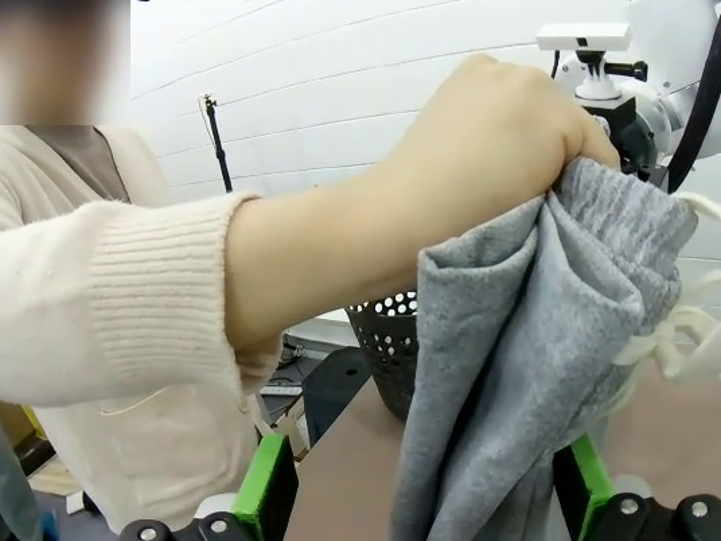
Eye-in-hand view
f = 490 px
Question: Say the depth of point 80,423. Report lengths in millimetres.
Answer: About 495 millimetres.

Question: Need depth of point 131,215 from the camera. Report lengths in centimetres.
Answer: Its depth is about 20.8 centimetres.

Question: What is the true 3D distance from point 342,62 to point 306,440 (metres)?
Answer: My estimate is 1.470 metres.

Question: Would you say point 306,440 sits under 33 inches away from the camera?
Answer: no

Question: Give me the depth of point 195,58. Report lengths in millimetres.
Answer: Roughly 2115 millimetres.

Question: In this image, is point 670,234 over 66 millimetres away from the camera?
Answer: yes

